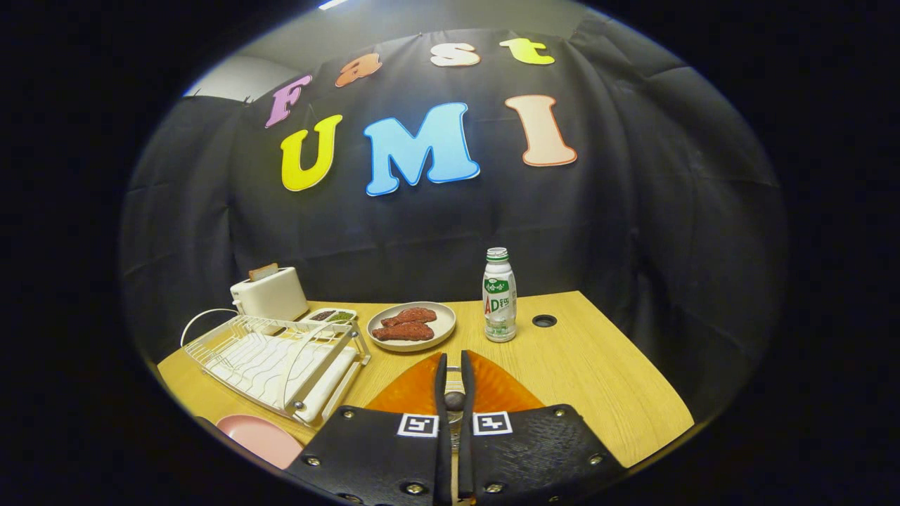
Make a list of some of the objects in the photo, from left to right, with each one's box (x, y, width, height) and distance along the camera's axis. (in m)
1. white toaster: [230, 267, 79, 54], 0.501 m
2. colorful foam letter: [281, 115, 61, 76], 0.649 m
3. colorful foam letter: [363, 103, 117, 93], 0.575 m
4. white plate: [367, 301, 89, 51], 0.490 m
5. white green bottle: [482, 247, 35, 95], 0.388 m
6. colorful foam letter: [505, 95, 72, 72], 0.546 m

